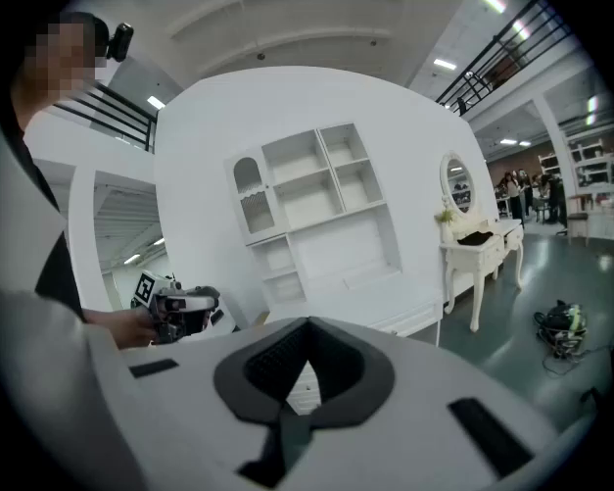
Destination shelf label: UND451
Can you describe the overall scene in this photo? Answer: A wide-angle view shows a bright indoor space with a white wall, a white desk with built-in shelves, and a cream dressing table with an oval mirror. A person with a blurred face stands at the left, near a hand holding a device, and a group of people is visible in the background on the right. A pile of gear and cables lies on the floor.
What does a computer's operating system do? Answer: It manages the computer's hardware and lets other programs run on it.
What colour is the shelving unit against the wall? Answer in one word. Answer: White
What is the distance between the camera and point (231, 230), in metres? Tell me briefly. Answer: Point (231, 230) sits about 1.187 m away.
Measure how far point (246, 140) and point (231, 230) are from each other. (in metres) Tell me briefly. Answer: Approximately 0.807 m.
What's the distance to the desk at (388, 310) from the camera position, in metres? Tell me briefly. Answer: 0.632 m from the camera.
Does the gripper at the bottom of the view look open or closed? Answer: It looks closed, tips together.
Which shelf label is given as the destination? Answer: The destination shelf label is UND451.
